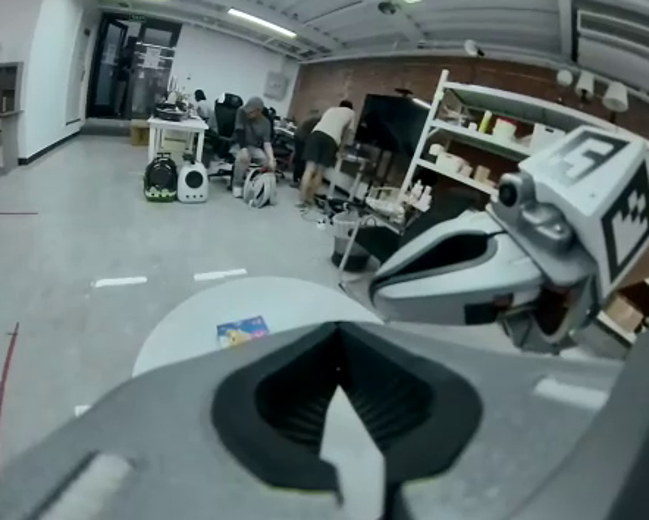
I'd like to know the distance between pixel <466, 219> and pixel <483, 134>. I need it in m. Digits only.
2.05
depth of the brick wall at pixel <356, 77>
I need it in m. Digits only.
3.11
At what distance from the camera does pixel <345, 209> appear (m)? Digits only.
2.89
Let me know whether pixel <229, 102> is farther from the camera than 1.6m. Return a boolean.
True
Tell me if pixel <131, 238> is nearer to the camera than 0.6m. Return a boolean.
False
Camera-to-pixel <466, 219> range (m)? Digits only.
0.16
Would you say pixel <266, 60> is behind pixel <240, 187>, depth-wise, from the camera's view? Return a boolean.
True
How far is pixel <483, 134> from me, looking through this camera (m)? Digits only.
1.43
